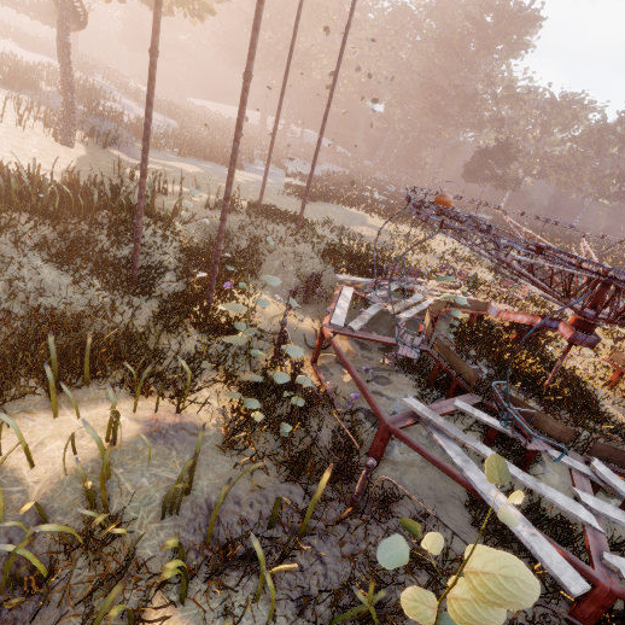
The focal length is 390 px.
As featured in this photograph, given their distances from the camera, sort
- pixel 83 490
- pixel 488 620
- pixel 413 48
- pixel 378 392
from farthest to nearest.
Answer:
pixel 413 48 → pixel 378 392 → pixel 83 490 → pixel 488 620

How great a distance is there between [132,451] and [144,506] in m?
0.94

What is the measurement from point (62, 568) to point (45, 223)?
815 cm

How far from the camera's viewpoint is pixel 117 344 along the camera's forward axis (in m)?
7.64

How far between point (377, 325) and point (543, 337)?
608 centimetres

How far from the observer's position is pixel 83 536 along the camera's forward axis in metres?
4.50

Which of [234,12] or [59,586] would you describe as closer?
[59,586]

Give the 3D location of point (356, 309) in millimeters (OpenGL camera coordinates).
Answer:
(1456, 130, -13023)

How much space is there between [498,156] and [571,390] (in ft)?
142

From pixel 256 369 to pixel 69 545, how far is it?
4.72 meters

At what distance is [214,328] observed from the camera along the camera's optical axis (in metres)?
9.42

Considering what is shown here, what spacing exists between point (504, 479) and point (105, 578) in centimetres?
407

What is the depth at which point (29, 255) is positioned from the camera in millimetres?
8647

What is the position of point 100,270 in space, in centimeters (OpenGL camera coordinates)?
(-553, 110, -985)

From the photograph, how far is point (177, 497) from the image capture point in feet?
17.4

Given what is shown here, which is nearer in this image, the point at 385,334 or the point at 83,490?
the point at 83,490

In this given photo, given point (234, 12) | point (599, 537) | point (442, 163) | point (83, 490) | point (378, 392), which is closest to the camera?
point (83, 490)

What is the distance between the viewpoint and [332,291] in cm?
1330

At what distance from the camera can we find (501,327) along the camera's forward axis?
13265mm

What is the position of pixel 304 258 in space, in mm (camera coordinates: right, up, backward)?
(-319, 2050, -14453)

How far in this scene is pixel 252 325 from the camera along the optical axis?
9.87 metres

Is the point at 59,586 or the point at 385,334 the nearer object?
the point at 59,586

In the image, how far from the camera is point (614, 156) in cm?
5446
